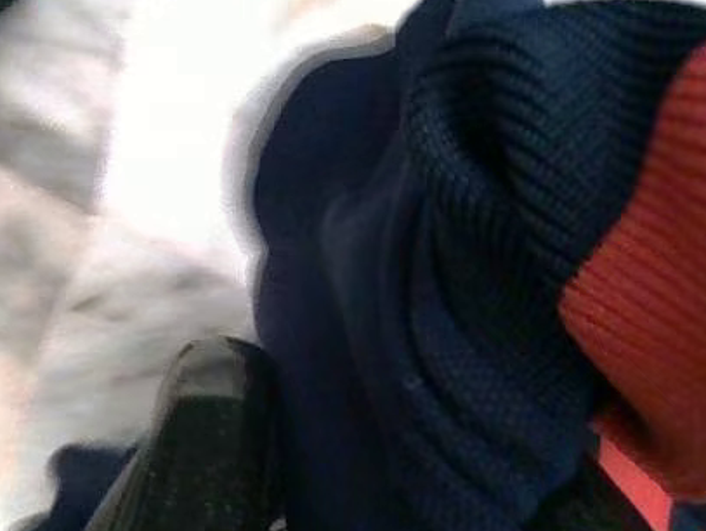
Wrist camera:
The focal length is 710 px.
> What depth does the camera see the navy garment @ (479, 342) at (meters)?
0.058
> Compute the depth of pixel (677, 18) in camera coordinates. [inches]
2.5
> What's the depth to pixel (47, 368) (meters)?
0.648
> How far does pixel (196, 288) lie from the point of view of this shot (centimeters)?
68.1
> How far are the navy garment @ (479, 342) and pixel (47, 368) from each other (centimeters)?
67.0
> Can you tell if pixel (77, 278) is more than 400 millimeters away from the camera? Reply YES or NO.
YES
